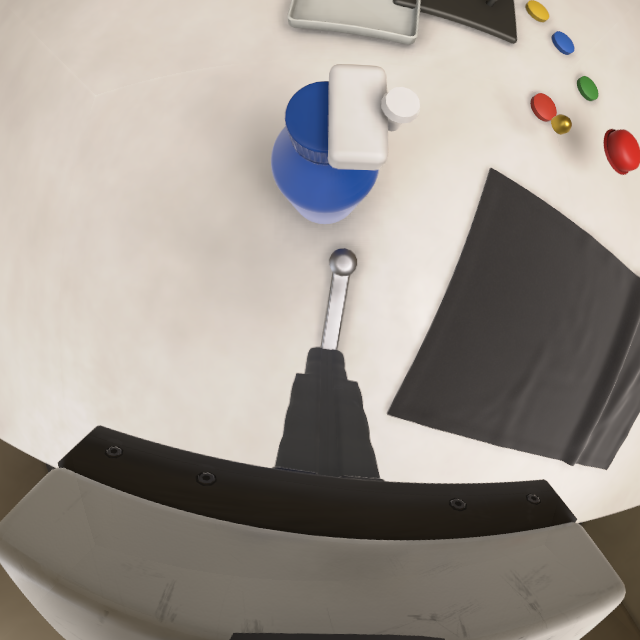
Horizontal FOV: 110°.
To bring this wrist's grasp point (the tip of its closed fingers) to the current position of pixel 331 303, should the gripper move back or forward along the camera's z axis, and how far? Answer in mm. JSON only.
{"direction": "forward", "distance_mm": 126}

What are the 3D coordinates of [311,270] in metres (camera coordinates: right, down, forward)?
(-0.009, -0.050, 0.333)

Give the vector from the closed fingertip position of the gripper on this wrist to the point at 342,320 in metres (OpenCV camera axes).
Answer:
(0.021, -0.028, 0.133)

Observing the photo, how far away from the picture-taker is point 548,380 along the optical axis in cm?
35.6

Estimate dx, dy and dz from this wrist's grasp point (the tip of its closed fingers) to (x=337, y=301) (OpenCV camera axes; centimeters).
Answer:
(1.5, -4.7, 12.6)

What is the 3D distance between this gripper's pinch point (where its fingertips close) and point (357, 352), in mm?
151

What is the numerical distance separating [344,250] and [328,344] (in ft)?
0.319

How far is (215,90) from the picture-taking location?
0.941 feet

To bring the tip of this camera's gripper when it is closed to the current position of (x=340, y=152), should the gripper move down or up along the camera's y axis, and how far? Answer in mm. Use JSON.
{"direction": "up", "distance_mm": 88}

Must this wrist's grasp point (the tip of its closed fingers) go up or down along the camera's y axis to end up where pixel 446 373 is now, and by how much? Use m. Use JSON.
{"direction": "down", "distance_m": 0.032}

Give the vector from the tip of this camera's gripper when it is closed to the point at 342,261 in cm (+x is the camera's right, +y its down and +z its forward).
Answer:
(2.0, -8.6, 11.3)

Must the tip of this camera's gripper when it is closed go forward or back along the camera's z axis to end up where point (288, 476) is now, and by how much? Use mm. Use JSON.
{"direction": "back", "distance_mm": 135}

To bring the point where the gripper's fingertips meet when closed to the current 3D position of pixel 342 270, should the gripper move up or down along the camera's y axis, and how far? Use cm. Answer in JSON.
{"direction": "up", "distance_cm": 7.7}

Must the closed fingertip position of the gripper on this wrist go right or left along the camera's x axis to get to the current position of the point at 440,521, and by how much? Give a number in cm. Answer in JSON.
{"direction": "right", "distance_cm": 2.4}

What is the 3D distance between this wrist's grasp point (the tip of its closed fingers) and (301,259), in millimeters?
155

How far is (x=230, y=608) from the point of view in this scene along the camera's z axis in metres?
0.035

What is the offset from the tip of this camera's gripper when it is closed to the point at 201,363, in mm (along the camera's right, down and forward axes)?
(-137, 20, 152)

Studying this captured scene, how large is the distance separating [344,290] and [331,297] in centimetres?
1.5

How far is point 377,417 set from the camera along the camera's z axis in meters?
0.371
